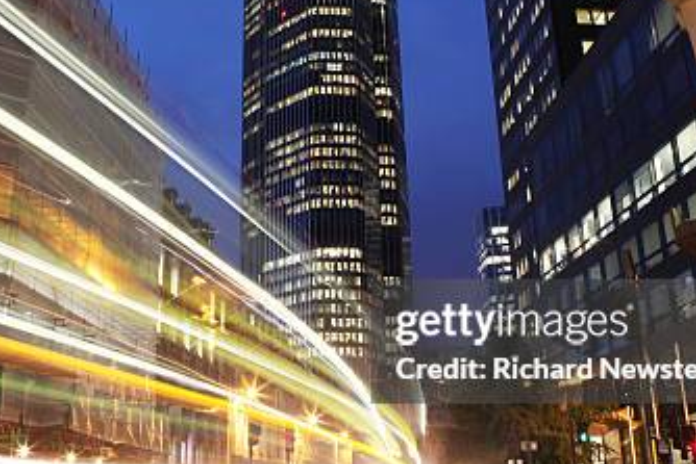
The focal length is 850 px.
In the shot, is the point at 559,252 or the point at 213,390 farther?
the point at 559,252

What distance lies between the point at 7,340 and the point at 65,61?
1604 centimetres

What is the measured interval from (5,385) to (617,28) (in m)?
46.2

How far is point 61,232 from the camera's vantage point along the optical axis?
143 ft

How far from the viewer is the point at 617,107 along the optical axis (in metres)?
60.7

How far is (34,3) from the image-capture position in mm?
42618

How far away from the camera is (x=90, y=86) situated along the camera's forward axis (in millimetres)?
47153

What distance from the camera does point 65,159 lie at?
105 ft

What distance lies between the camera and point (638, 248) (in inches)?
2283

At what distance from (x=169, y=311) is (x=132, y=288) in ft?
23.3

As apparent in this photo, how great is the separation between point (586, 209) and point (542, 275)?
14308 millimetres

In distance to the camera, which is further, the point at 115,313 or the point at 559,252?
the point at 559,252

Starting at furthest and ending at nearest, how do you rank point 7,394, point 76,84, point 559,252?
point 559,252, point 76,84, point 7,394

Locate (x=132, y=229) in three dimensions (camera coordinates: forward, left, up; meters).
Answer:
(54.52, 14.09, 0.13)

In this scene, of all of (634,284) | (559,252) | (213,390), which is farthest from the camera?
(559,252)

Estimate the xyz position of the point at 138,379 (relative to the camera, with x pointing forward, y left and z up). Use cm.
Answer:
(5025, 1254, -885)

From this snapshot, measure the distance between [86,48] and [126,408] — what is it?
72.2 feet

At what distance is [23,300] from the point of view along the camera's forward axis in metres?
38.0

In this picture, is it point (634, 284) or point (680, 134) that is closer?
point (634, 284)

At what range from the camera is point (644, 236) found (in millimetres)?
56562

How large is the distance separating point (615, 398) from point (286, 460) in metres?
30.0

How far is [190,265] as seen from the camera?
2856 inches

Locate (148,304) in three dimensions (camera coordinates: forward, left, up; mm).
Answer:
(56452, 13407, -4911)
